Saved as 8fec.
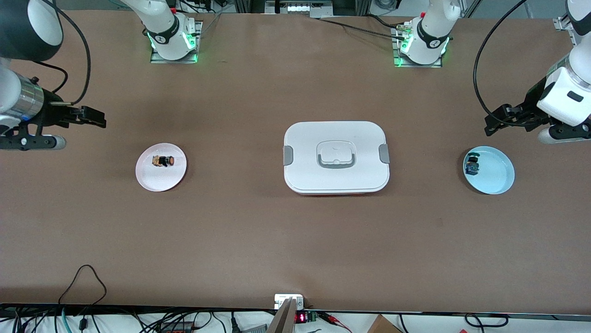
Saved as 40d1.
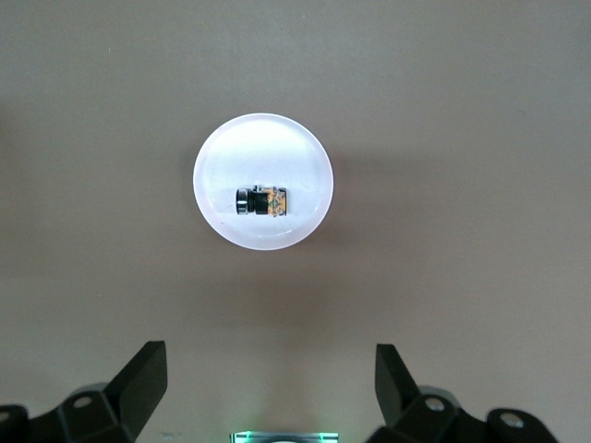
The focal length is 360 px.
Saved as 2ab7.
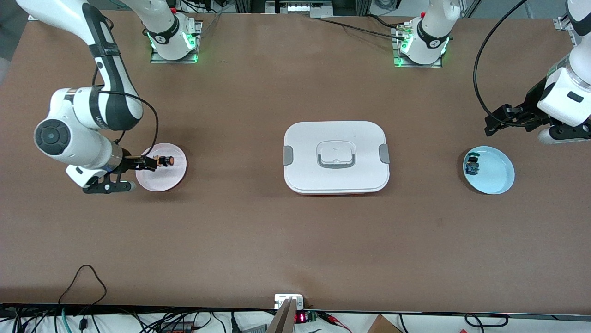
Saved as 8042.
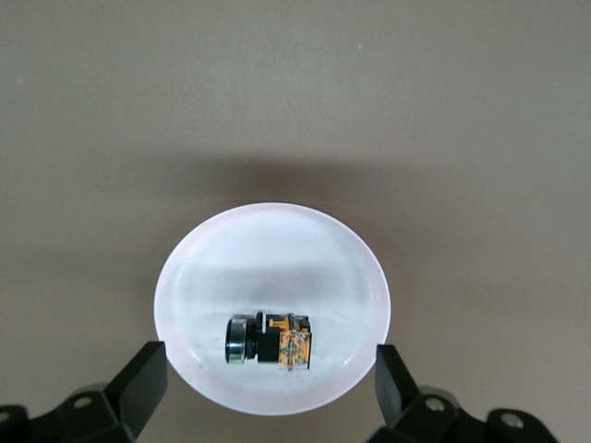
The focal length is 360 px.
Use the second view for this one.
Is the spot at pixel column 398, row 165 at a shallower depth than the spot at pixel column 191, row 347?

yes

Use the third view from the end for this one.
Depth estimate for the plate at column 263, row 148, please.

18.6 in

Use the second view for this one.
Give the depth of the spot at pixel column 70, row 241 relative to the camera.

20.3 in

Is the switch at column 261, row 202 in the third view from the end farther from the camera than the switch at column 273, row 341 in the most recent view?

yes

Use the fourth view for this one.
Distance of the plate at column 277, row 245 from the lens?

11.1 in

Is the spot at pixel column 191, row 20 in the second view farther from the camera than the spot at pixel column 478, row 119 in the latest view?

yes

